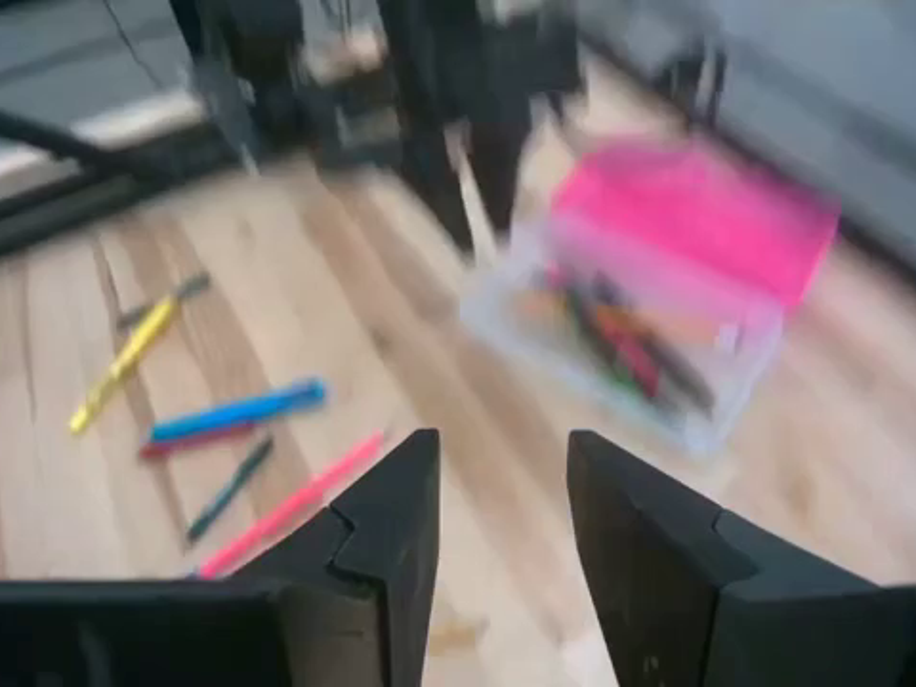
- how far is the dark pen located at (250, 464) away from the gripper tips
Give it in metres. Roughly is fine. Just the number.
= 0.38
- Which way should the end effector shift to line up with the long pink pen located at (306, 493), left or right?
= left
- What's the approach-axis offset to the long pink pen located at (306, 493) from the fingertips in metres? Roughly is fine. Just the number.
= 0.28
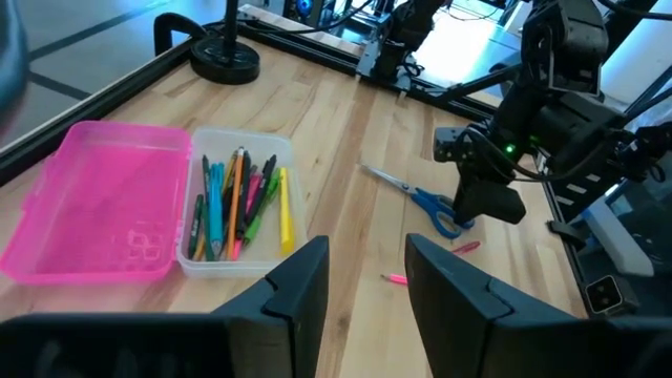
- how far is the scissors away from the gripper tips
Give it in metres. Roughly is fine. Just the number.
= 0.43
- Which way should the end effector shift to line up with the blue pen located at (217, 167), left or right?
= left
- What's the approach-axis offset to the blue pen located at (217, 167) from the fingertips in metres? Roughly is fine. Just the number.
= 0.32
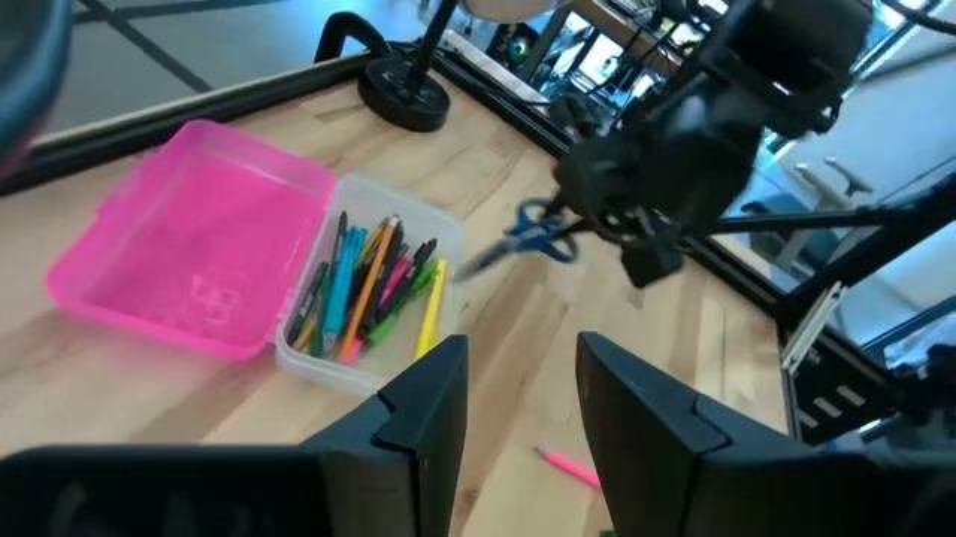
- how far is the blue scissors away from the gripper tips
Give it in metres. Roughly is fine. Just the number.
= 0.36
